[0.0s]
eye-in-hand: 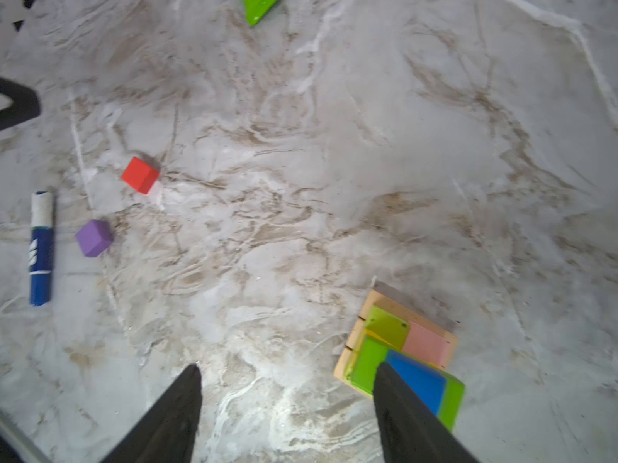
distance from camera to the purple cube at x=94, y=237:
27.6 centimeters
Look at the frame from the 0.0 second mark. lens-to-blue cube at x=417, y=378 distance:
15.0 centimeters
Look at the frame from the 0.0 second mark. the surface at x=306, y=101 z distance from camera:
28.3 centimeters
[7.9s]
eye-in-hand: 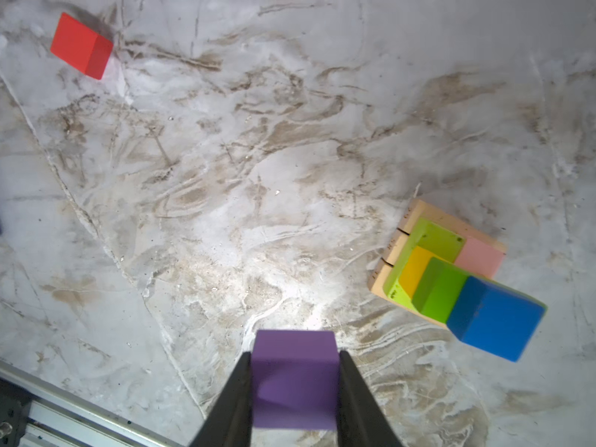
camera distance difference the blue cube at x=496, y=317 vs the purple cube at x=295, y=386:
3.6 centimeters
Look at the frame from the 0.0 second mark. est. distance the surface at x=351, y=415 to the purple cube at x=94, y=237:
31.8 centimeters
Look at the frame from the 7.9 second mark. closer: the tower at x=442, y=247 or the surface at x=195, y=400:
the tower at x=442, y=247
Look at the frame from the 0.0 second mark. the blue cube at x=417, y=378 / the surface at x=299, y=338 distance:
12.0 centimeters
